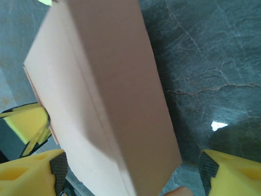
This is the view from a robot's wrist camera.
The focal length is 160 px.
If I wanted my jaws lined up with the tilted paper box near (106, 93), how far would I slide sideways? left: 0.5 inches
